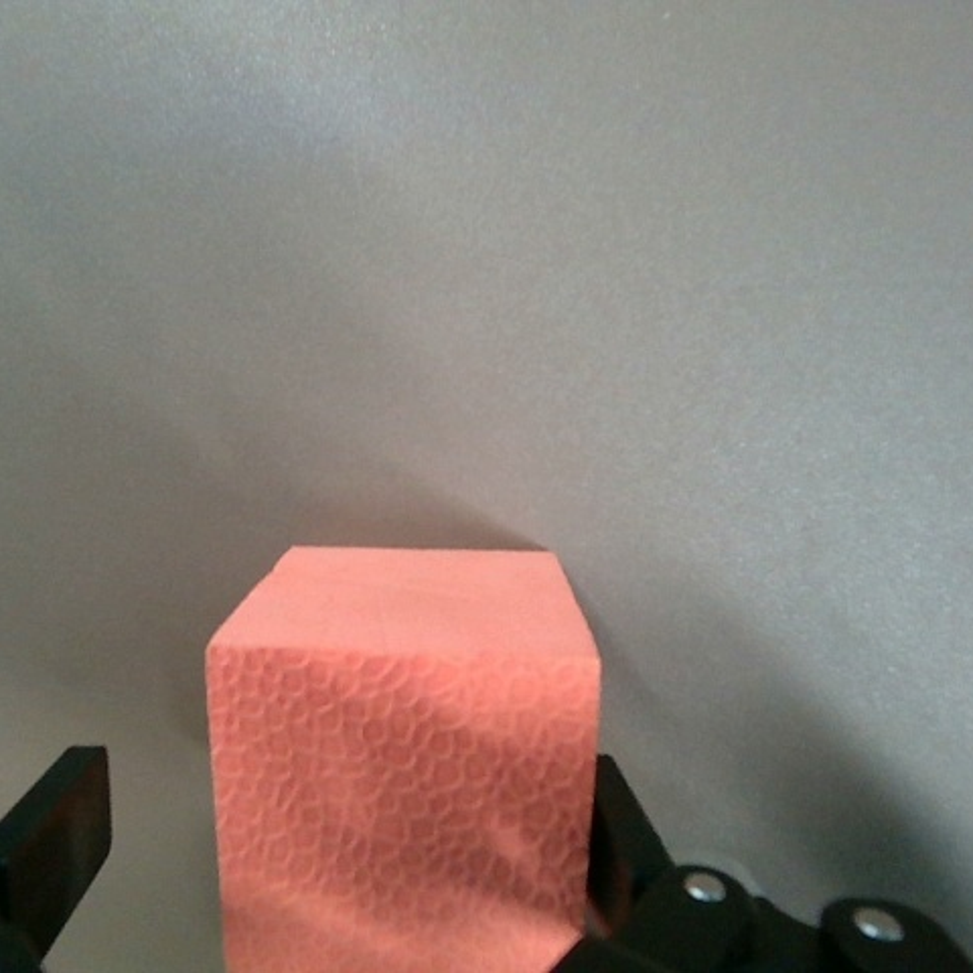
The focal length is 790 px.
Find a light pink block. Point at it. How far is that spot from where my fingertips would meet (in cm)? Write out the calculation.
Where the fingertips would meet: pixel (342, 792), depth ~ 16.4 cm
Light pink block: pixel (406, 698), depth ~ 11.4 cm
Forward = object depth - fingertip depth = 11.4 - 16.4 = -5.0 cm
Right of the fingertips ~ 1.2 cm
Down from the fingertips ~ -3.3 cm
Total distance = sqrt(forward**2 + right**2 + down**2) = sqrt((-5.0)**2 + 1.2**2 + (-3.3)**2) = 6.1 cm
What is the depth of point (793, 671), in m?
0.170
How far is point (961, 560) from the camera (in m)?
0.162
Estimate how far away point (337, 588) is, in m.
0.144
